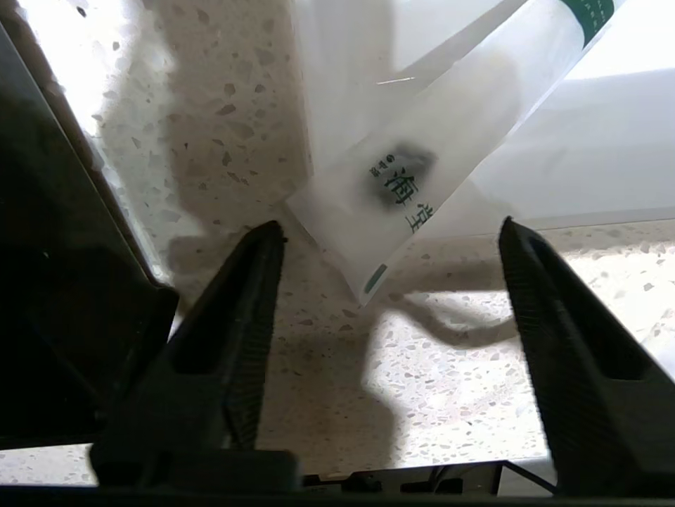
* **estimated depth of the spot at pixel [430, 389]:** 7 in
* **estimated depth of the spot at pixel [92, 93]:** 4 in
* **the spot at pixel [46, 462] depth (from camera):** 8 in
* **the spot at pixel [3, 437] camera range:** 4 in
